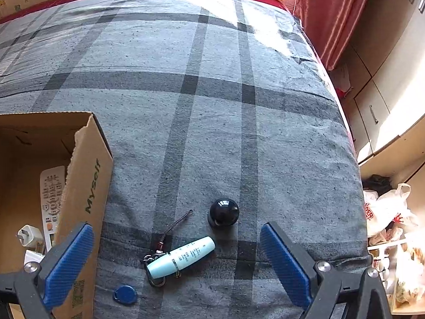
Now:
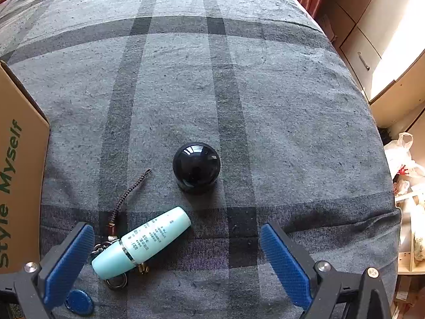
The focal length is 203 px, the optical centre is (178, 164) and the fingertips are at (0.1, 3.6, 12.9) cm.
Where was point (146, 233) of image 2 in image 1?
[187, 251]
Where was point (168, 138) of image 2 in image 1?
[205, 189]
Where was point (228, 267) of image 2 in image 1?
[234, 278]
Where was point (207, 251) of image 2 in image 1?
[222, 266]
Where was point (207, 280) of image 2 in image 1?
[219, 285]
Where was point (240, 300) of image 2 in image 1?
[238, 301]
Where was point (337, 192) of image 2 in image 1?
[314, 238]
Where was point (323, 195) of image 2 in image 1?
[303, 239]
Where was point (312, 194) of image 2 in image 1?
[295, 238]
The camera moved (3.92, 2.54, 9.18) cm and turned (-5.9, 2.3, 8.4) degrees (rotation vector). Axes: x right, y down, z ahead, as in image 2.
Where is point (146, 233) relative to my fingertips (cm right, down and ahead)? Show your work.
Match in image 1: (187, 251)
Lens distortion: too large to triangulate
Depth ~ 14.8 cm
Right of the camera ~ -2.5 cm
Down from the camera ~ 5.3 cm
Offset = (right, down, depth) - fingertips = (-2.5, 5.3, 14.8) - (0.1, 3.6, 12.9) = (-2.6, 1.7, 1.9) cm
Between the fingers? no
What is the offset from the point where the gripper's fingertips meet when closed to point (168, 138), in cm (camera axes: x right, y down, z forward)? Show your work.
Match in image 1: (205, 189)
Lens distortion: small
Corrected for the turn = (205, 189) rotated by (5.9, -2.3, -8.4) degrees = (198, 164)
Shift in x = 198 - 168 = 30 px
Pixels from centre = 198 - 178 = 20 px
Depth = (focal length * move right - pixels from centre * move ahead) / shift = (203 * 3.92 - 20 * 9.18) / 30 = (795.76 - 183.6) / 30 = 612.16 / 30 = 20.4 cm
Right of the camera = (x - centre x) * depth / focal length = (168 - 178) * 20.4 / 203 = -1.0 cm
Down from the camera = (y - centre y) * depth / focal length = (138 - 164) * 20.4 / 203 = -2.6 cm
Offset = (right, down, depth) - fingertips = (-1.0, -2.6, 20.4) - (0.1, 3.6, 12.9) = (-1.1, -6.2, 7.5) cm
Between the fingers? no
